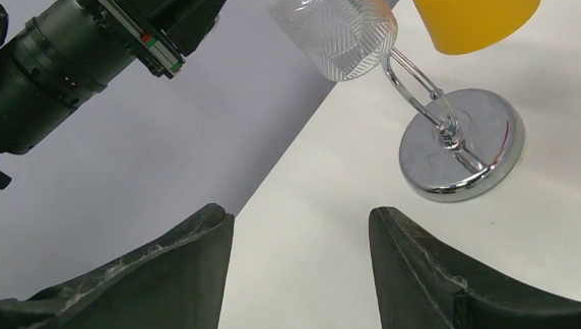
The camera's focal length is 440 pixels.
> Check if pixel 188,277 is closer to camera than pixel 472,81. Yes or no?
Yes
> is pixel 477,283 behind pixel 208,235 depth-wise
Yes or no?
No
> Please tell me the depth of pixel 217,170 as seen from the camera.
Roughly 76.6 cm.
> In terms of distance from the camera, does pixel 122,59 exceed pixel 561,117? Yes or no?
No
